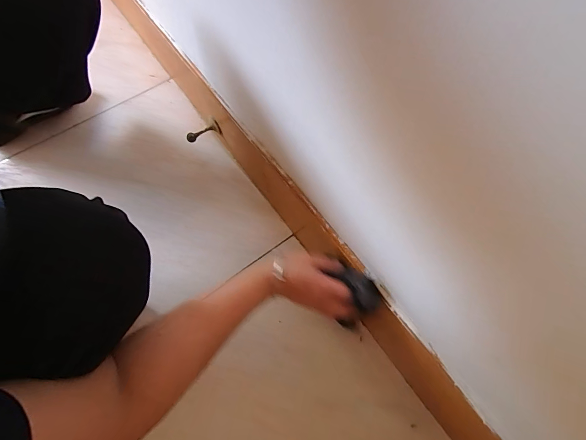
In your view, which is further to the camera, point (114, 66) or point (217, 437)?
point (114, 66)

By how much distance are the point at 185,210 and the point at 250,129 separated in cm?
23.5

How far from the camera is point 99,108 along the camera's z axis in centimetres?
70.4

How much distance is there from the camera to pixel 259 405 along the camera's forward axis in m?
0.51

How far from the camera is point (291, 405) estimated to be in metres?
0.51

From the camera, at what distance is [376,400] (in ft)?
1.69

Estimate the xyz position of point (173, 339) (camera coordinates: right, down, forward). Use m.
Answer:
(-0.124, 0.122, 0.330)

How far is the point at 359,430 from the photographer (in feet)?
1.64

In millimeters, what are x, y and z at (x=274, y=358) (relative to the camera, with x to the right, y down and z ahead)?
(-32, 227, 534)

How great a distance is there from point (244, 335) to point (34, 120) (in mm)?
641

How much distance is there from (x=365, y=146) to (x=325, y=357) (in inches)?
13.60

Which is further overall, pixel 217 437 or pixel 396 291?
pixel 217 437

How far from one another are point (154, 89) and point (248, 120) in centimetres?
38.1

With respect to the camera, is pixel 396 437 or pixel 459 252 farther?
pixel 396 437

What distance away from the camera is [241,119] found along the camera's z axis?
0.51 metres

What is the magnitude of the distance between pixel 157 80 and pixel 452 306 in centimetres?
77.3

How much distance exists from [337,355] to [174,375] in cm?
30.4

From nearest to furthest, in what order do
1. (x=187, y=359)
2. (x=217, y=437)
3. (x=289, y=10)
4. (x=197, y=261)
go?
(x=187, y=359)
(x=289, y=10)
(x=217, y=437)
(x=197, y=261)

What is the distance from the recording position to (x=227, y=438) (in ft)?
1.63

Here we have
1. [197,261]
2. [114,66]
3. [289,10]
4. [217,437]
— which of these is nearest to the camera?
[289,10]

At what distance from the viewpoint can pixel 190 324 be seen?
1.126 ft

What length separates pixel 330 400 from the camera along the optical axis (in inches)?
20.15

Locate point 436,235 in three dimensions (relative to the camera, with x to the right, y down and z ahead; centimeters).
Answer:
(17.9, 1.8, 40.3)
